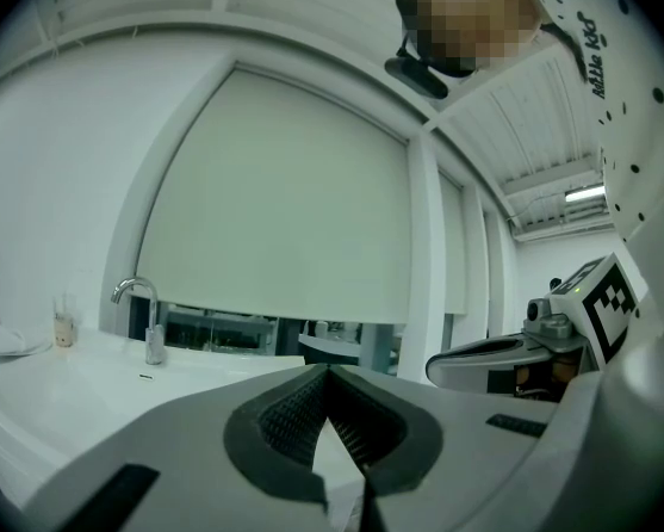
Compare the pale roller blind near (287, 199) with pixel (186, 236): which one is closer to the camera? -> Pixel (186, 236)
Please tell me whether pixel (196, 289) or pixel (407, 271) is farther from the camera. -> Pixel (407, 271)
How far from the camera would you say pixel (188, 288) is? Roughly is fine. -> About 61cm
Checking: how far is the pale roller blind near (287, 199) from pixel (395, 236)? Roughly is fine. -> About 71cm
distance from camera to pixel (199, 258)? Roughly is fine. -> About 65cm
Determine whether pixel (395, 236) is located at a distance greater than 70cm from the camera. Yes or no? -> Yes
What distance separates pixel (478, 271) from the camera? Roughly is fine. -> About 156cm
